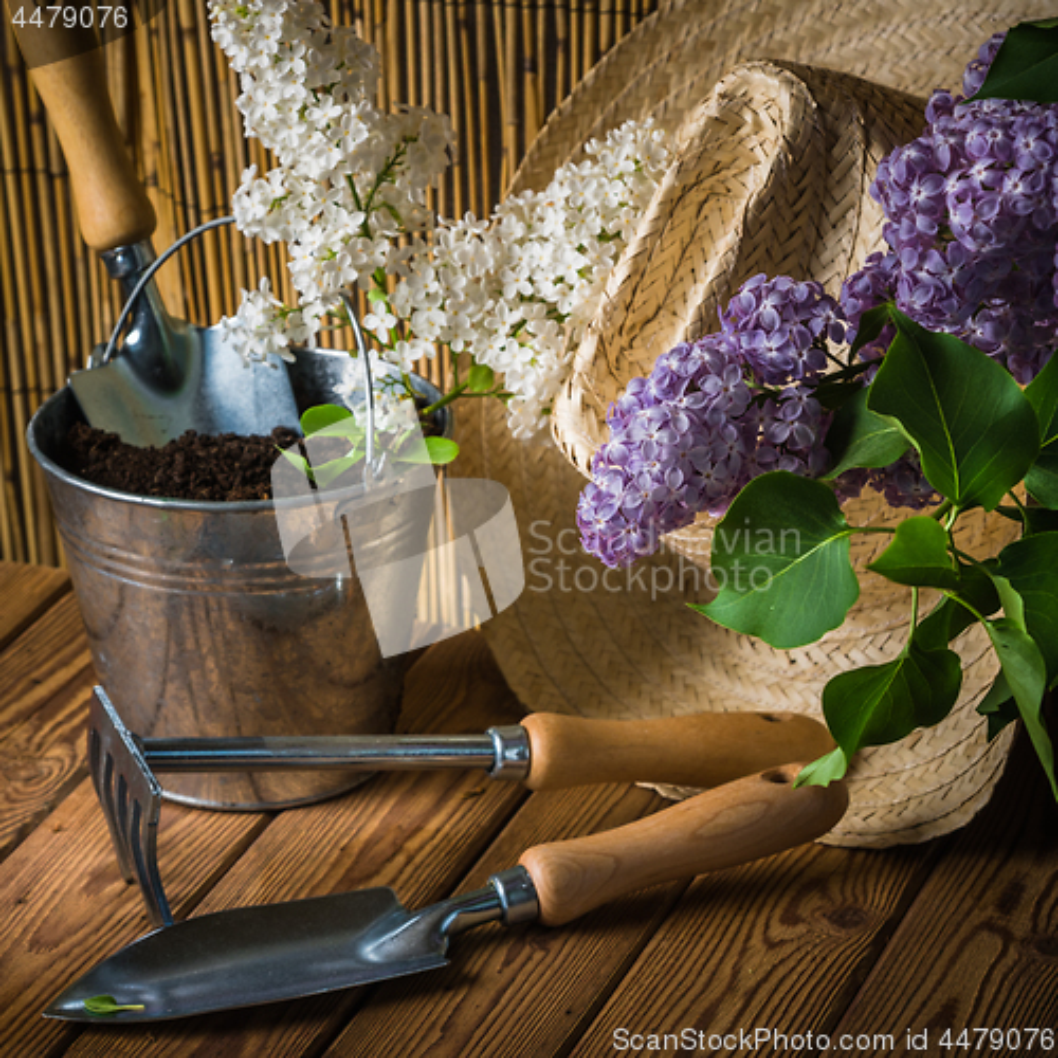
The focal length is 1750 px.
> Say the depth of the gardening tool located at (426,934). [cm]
62.0 cm.
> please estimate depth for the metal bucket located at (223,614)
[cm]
68.1 cm.
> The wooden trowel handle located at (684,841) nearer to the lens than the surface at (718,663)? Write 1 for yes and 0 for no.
1
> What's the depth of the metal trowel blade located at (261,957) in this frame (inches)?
23.9 in.
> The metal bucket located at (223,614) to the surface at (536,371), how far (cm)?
15.4 cm.
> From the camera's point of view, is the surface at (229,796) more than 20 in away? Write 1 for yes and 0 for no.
1
